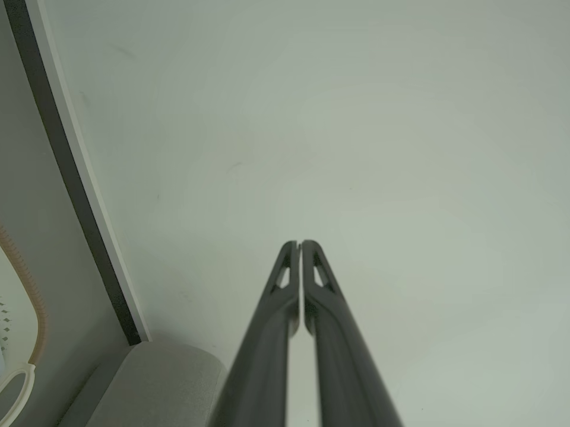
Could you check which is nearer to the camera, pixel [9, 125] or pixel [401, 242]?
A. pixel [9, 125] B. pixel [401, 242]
A. pixel [9, 125]
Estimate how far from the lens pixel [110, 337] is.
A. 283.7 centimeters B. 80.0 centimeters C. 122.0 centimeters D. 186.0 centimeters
B. 80.0 centimeters
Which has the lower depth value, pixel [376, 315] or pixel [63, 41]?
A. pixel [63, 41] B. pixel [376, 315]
A. pixel [63, 41]
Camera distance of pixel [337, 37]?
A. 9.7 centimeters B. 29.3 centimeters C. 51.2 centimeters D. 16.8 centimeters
C. 51.2 centimeters
